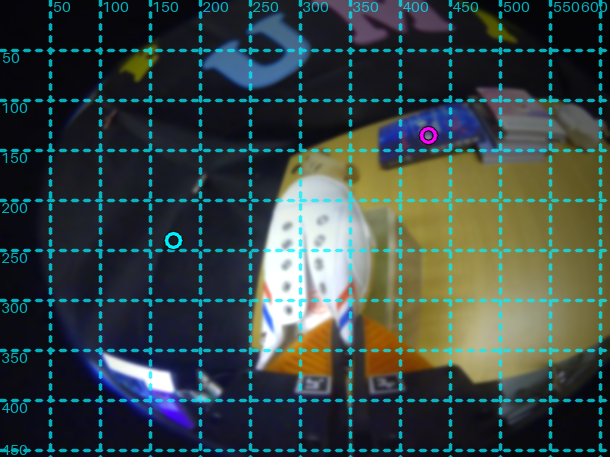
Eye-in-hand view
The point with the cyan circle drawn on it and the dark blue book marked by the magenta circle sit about 100.7 cm from each other.
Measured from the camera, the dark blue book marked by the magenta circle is 38.5 cm away.
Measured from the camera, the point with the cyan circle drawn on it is 81.1 cm away.
